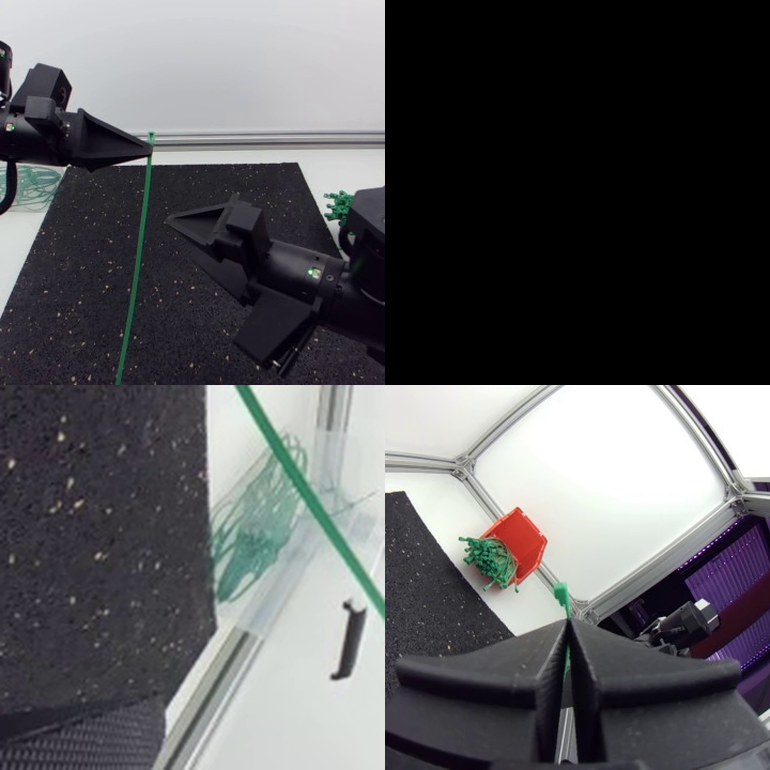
Operator: Which lies at the greater depth: point (x=332, y=649) or point (x=298, y=678)?
Robot: Point (x=298, y=678) lies farther out.
Operator: Could you estimate how far point (x=164, y=496) is from the camera? Use cm.
Robot: 44.0 cm or so.
Operator: How much distance separates the camera from point (x=1, y=427)? Use cm.
Robot: Maybe 26.3 cm.
Operator: Is point (x=20, y=571) further away from the camera than point (x=303, y=717)?
Robot: nope
Operator: Depth to point (x=62, y=451), please. Use cm.
Robot: It's roughly 31.2 cm from the lens.
